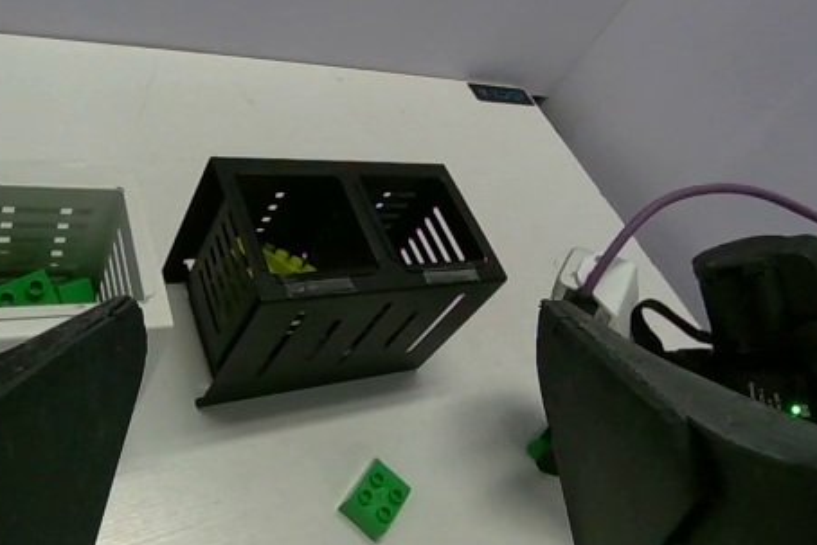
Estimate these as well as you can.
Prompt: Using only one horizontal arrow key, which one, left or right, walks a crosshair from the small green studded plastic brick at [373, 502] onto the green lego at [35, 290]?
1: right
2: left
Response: 2

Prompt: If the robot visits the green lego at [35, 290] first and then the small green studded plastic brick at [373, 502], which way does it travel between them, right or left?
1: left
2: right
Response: 2

